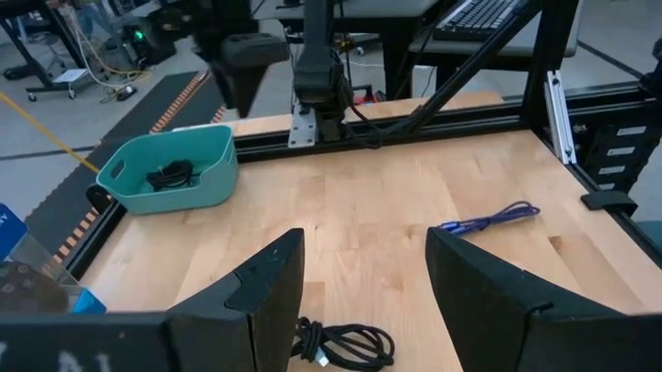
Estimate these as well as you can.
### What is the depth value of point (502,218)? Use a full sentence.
Seen from the camera, point (502,218) lies at a depth of 0.433 meters.

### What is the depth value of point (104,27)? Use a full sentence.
Seen from the camera, point (104,27) lies at a depth of 3.848 meters.

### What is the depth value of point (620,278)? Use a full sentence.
Seen from the camera, point (620,278) lies at a depth of 0.357 meters.

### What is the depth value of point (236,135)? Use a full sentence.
Seen from the camera, point (236,135) lies at a depth of 0.718 meters.

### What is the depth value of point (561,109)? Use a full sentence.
Seen from the camera, point (561,109) lies at a depth of 0.522 meters.

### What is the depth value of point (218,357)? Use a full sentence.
Seen from the camera, point (218,357) lies at a depth of 0.047 meters.

